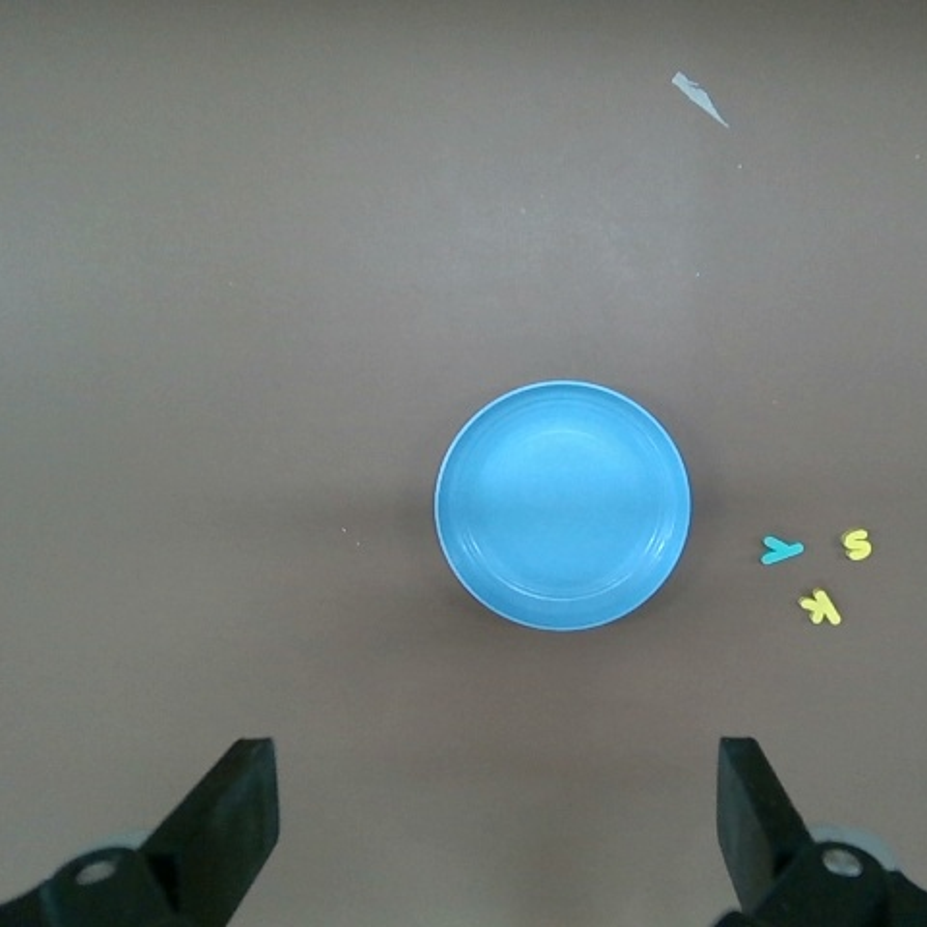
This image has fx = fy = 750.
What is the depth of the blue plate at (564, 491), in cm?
58.7
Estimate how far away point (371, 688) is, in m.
0.631
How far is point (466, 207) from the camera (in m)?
0.569
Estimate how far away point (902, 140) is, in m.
0.559
